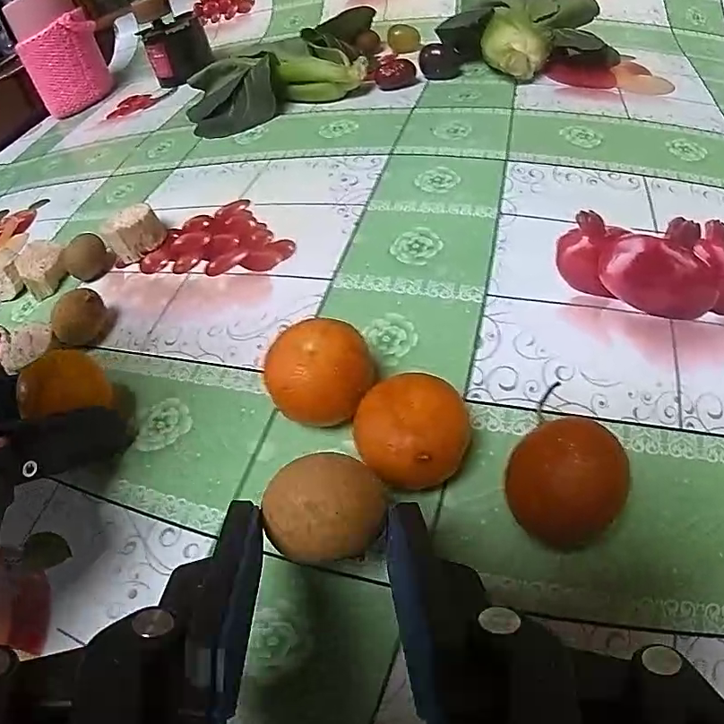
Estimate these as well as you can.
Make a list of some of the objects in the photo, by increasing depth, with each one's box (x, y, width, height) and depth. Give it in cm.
beige food chunk: [99, 203, 68, 61]; 24.6 cm
beige food chunk: [15, 241, 52, 59]; 25.4 cm
green leafy vegetable: [273, 47, 95, 55]; 31.2 cm
green leafy vegetable: [186, 52, 93, 87]; 33.0 cm
green leafy vegetable: [299, 6, 77, 52]; 35.0 cm

